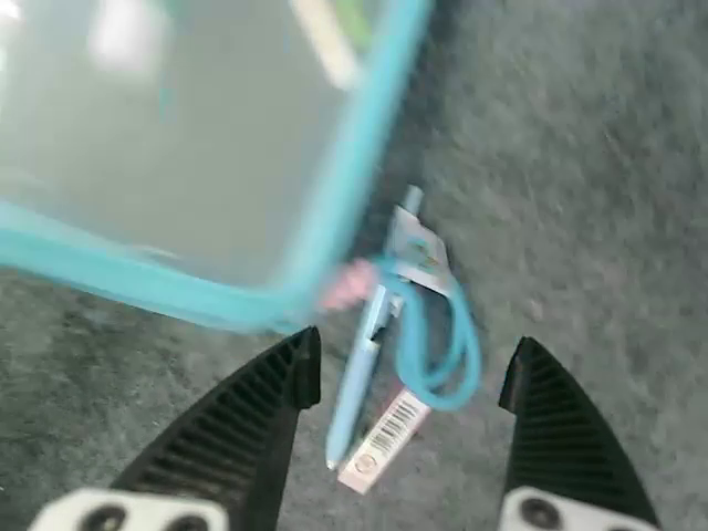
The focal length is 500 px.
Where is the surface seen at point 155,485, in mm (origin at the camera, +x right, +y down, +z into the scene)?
(-34, 35, 81)

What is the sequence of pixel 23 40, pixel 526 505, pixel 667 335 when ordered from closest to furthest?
pixel 526 505
pixel 23 40
pixel 667 335

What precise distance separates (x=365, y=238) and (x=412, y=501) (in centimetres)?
14.1

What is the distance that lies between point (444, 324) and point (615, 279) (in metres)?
0.081

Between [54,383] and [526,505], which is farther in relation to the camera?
[54,383]

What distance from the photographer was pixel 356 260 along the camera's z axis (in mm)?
225

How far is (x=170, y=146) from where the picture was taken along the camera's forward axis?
0.690 ft

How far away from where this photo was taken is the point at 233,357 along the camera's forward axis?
0.775 feet

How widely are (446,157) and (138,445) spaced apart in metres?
0.203

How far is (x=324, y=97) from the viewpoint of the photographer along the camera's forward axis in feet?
0.679

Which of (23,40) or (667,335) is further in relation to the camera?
(667,335)

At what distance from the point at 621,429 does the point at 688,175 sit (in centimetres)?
12.6

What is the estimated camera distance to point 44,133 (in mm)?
208

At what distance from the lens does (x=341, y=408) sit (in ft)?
0.793

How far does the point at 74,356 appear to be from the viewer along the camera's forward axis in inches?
9.25

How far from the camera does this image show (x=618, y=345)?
238 millimetres

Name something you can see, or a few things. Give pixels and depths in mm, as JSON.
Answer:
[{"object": "pouch", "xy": [166, 144], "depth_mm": 210}, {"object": "barcode label", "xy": [381, 436], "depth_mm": 248}]

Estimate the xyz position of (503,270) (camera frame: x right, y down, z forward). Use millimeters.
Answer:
(63, 2, 227)
